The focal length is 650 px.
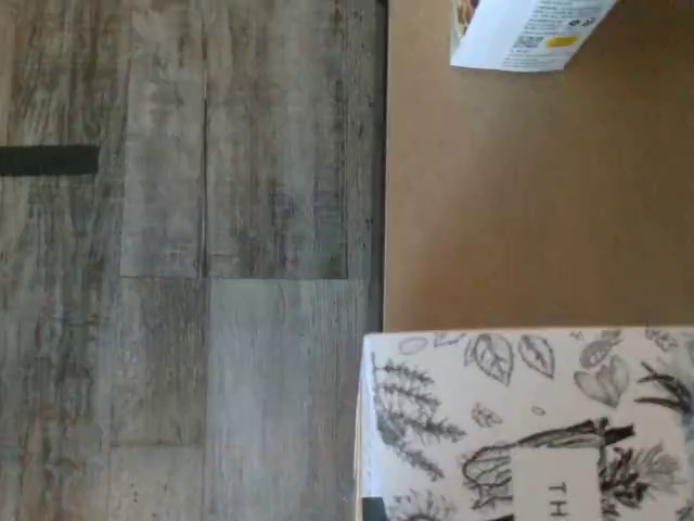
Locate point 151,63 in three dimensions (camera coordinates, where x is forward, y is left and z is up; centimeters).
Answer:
(40.6, 12.6, 12.8)

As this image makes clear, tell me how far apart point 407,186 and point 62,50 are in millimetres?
239

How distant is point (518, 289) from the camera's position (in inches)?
12.65

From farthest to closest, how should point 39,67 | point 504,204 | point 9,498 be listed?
1. point 39,67
2. point 9,498
3. point 504,204

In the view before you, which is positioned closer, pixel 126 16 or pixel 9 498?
pixel 9 498

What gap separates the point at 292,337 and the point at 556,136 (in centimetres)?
18.4

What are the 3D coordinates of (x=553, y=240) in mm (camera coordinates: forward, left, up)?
(325, -98, 16)

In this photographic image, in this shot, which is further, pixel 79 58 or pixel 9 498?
pixel 79 58

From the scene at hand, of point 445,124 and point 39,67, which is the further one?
point 39,67

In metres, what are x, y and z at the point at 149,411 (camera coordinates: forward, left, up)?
(0.378, 0.119, -0.080)

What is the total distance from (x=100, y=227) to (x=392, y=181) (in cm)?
18.2

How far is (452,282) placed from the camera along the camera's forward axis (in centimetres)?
32.1

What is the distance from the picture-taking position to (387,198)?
327 mm

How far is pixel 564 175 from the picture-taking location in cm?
32.9

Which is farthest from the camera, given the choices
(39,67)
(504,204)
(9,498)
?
(39,67)

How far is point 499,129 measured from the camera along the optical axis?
331 millimetres

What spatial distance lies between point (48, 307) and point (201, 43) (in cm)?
18.4

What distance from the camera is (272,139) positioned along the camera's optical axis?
40.3 centimetres

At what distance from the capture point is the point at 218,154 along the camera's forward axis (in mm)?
400

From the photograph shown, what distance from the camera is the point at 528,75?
335 millimetres

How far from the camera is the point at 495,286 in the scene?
1.054 feet

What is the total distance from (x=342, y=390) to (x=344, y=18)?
23.1 centimetres

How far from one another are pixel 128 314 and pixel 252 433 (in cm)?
10.0
